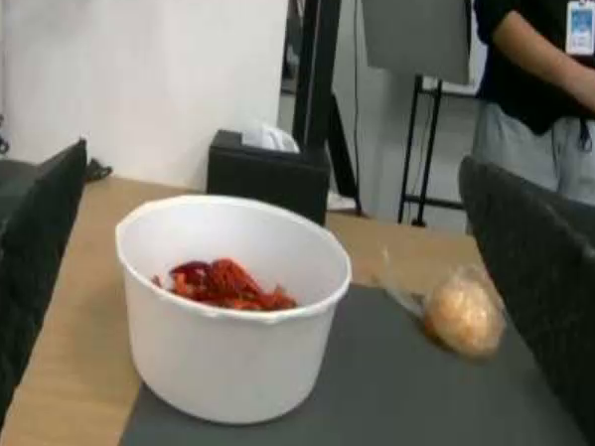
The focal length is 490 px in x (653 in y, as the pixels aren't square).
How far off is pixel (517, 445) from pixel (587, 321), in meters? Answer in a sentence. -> The Euclidean distance from pixel (587, 321) to pixel (517, 445) measures 0.421 metres.
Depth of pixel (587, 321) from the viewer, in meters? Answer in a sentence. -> Pixel (587, 321) is at a depth of 0.098 metres.
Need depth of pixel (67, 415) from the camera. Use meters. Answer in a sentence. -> The estimated depth of pixel (67, 415) from the camera is 0.400 metres.
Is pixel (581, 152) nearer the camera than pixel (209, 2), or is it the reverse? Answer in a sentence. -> Looking at pixel (581, 152) and pixel (209, 2), what sits nearer the lens is pixel (209, 2).
